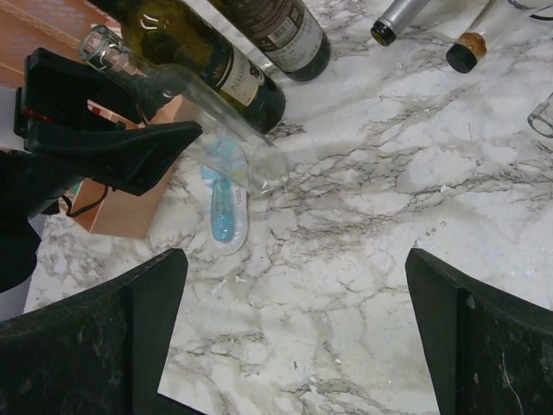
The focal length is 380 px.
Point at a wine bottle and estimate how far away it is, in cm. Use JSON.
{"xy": [276, 22], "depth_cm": 38.7}
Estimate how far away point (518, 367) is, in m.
0.072
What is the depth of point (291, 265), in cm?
45.8
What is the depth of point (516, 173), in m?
0.364
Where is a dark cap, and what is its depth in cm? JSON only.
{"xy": [462, 60], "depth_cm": 34.0}
